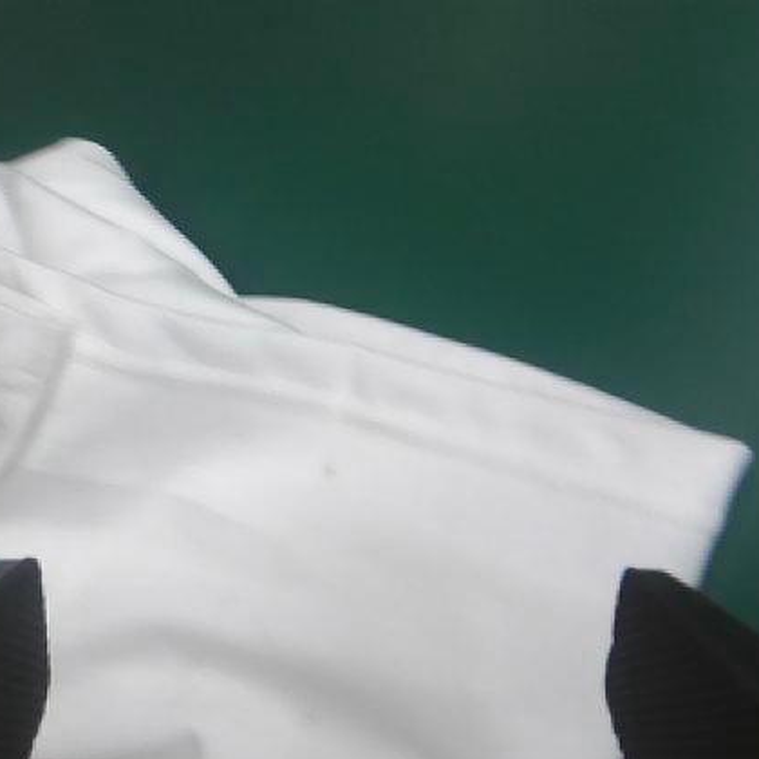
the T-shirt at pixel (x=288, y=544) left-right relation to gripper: left
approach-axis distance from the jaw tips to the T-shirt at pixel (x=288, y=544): 129 mm
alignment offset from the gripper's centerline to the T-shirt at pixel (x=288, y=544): left by 11 mm and down by 63 mm
